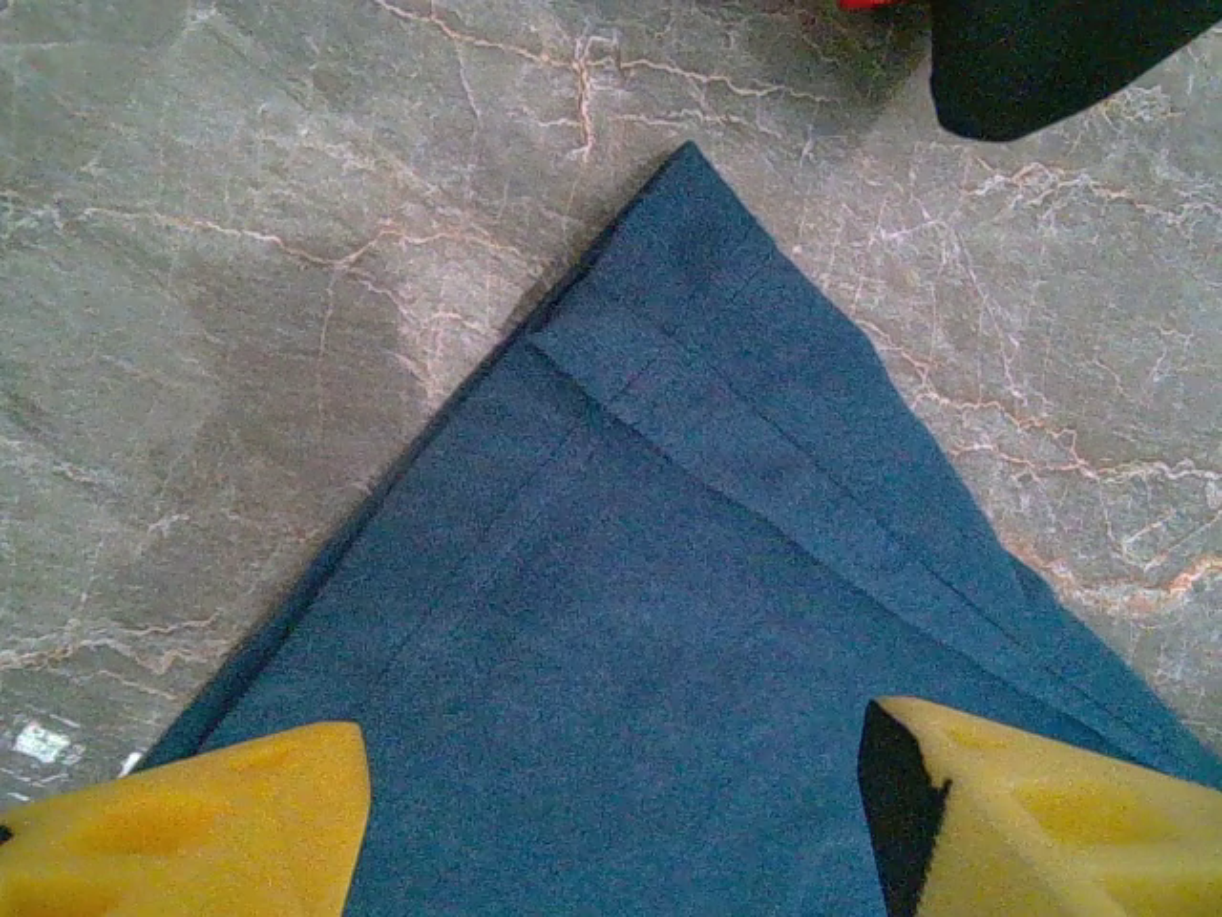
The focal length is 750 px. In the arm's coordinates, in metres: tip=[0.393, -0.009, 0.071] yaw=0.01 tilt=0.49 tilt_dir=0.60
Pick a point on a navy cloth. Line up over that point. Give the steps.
Navy cloth: pixel (608, 629)
Going straight down, the gripper lands at: (495, 593)
Gap right in the picture: about 0.024 m
Gap up in the picture: about -0.011 m
Picture right, in the arm's axes = (cos(yaw), sin(yaw)) = (cos(0.01), sin(0.01)) = (1.000, 0.010)
Picture up, in the arm's axes = (-sin(yaw), cos(yaw)) = (-0.010, 1.000)
Move = gap right * picture right + gap up * picture up = 0.024 * (1.000, 0.010) + (-0.011) * (-0.010, 1.000) = (0.024, -0.011) m
Goal = tip + move = (0.393, -0.009) + (0.024, -0.011) = (0.417, -0.020) m
Distance to move = sqrt(0.024^2 + (-0.011)^2) = 0.026 m
Lined up already (within 0.02 m)? 0.026 >= 0.02, so no
